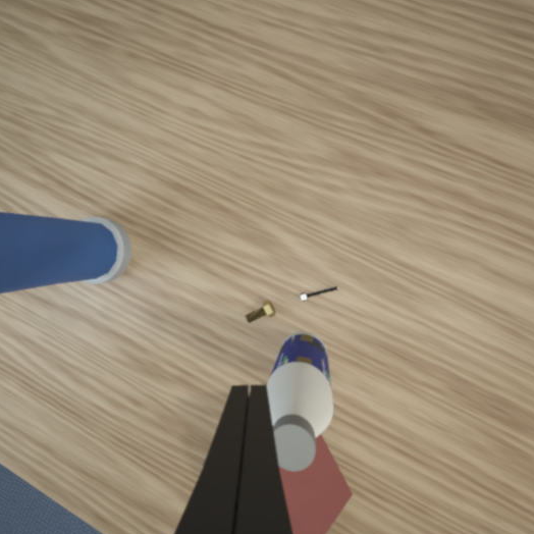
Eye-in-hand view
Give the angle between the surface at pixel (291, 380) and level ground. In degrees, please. 67
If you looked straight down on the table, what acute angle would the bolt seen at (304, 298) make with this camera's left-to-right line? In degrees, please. 16
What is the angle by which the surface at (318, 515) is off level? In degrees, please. 45
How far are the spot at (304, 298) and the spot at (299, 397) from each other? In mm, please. 156
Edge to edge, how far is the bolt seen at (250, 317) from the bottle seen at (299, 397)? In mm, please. 31
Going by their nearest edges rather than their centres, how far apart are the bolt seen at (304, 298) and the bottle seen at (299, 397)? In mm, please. 37
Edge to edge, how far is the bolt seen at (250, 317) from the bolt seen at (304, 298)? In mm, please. 36
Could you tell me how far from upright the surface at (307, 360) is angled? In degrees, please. 0
